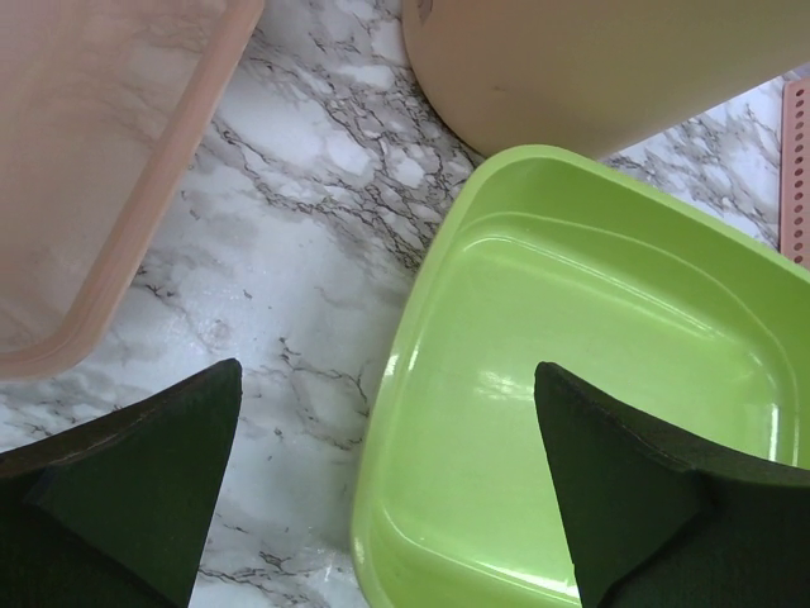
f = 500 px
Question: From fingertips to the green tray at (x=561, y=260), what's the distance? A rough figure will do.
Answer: 25 centimetres, roughly.

